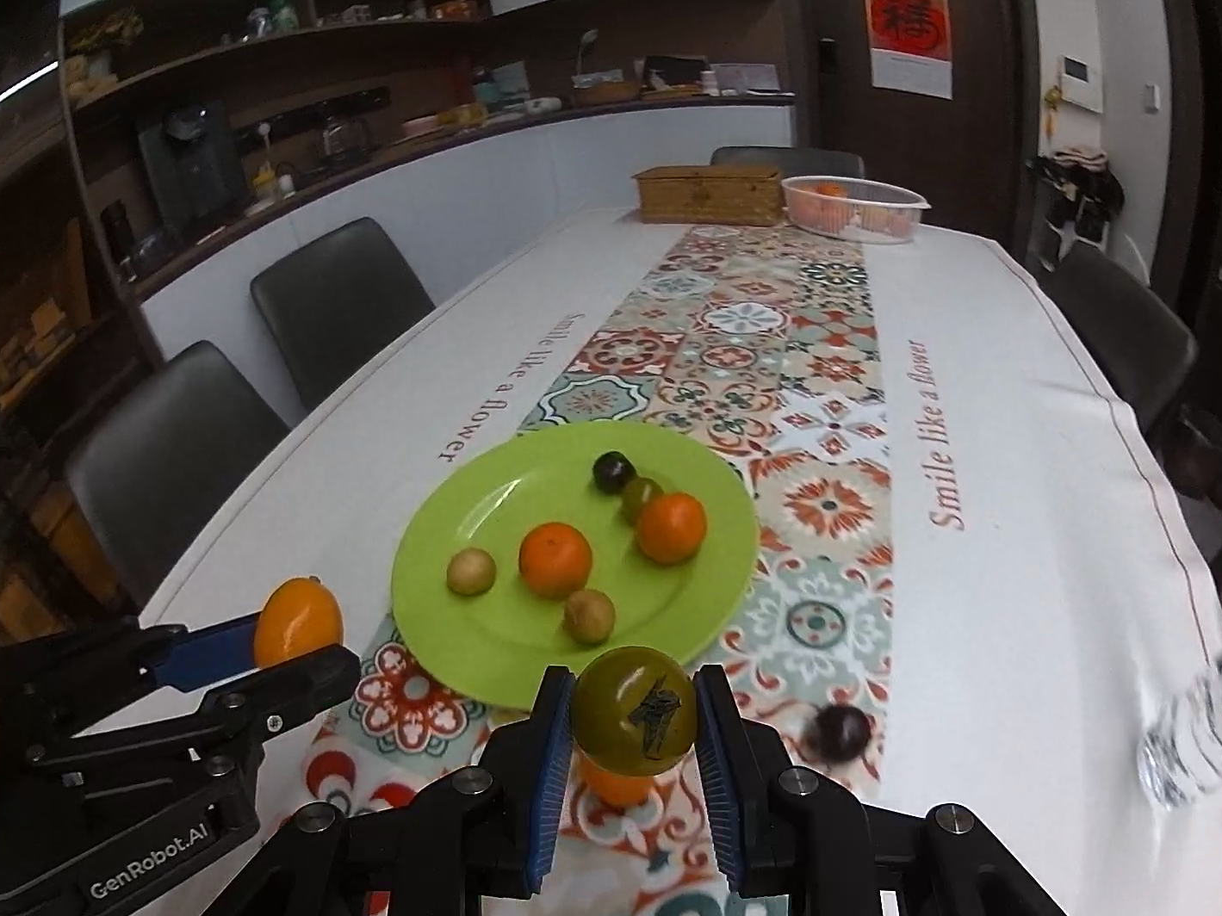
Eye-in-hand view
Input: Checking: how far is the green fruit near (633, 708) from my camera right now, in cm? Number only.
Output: 10.7
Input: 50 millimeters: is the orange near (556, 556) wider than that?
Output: no
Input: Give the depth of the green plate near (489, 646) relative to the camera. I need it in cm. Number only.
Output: 27.2
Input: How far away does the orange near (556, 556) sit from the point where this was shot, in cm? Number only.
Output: 27.8
